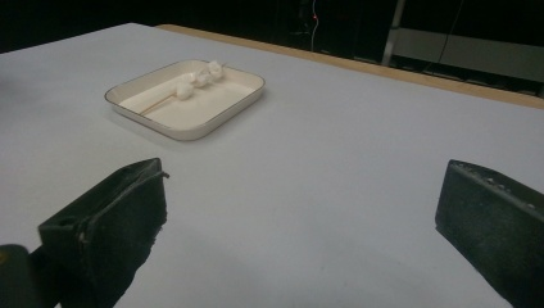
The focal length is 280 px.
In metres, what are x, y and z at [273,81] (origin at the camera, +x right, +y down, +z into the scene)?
(0.004, -0.103, 0.392)

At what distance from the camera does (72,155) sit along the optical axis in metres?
0.262

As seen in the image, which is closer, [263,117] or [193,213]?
[193,213]

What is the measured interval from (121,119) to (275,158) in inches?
7.24

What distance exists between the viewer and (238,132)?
29.4 centimetres

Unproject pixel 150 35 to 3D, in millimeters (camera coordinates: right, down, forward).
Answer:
(-241, -240, 555)

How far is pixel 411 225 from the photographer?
7.99 inches

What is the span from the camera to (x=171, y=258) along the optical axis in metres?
0.182

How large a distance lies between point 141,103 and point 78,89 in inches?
4.30

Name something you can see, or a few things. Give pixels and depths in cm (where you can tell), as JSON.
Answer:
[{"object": "marshmallows", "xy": [199, 78], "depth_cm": 36.8}, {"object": "tray", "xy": [211, 118]}]

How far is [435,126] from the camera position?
305mm

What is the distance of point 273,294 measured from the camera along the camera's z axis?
16.5 centimetres

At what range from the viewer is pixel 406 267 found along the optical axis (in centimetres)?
17.8

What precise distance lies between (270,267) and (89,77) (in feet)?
1.284

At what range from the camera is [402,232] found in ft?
0.649

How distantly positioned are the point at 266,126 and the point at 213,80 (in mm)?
135

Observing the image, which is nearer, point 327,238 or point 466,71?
point 327,238

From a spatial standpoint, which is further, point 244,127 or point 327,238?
point 244,127
